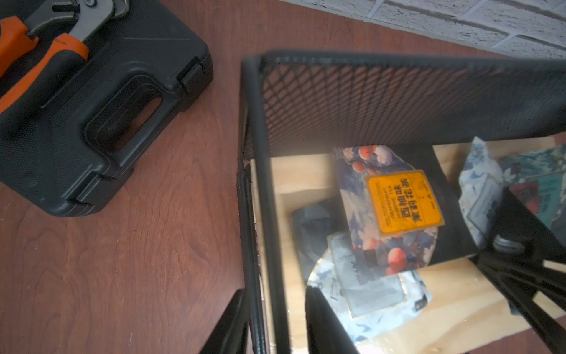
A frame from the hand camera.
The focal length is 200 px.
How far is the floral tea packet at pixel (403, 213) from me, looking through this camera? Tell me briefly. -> I'd say 14.5 centimetres.
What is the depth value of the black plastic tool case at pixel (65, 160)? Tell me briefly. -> Estimated at 19.3 centimetres.
